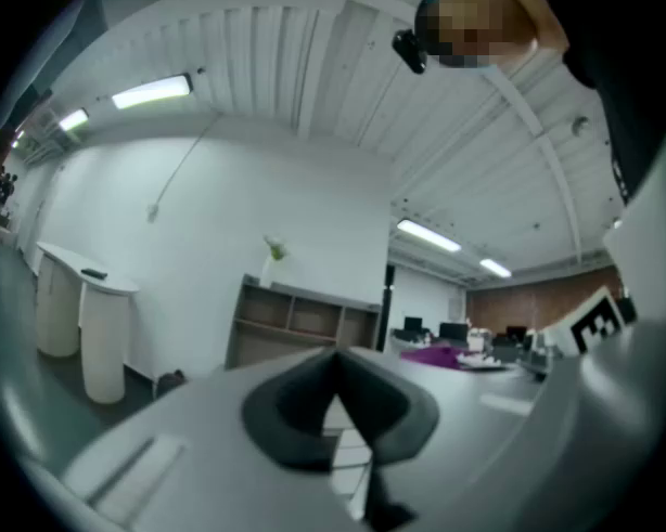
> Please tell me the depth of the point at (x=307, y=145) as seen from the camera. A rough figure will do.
roughly 134 centimetres
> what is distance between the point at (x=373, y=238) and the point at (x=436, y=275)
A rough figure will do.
roughly 428 centimetres
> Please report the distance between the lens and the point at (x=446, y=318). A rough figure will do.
roughly 466 centimetres
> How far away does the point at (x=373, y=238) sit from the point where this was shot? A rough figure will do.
roughly 130 centimetres
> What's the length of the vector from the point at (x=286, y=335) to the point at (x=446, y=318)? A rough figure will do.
roughly 564 centimetres
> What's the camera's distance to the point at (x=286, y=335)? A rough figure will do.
roughly 98 centimetres
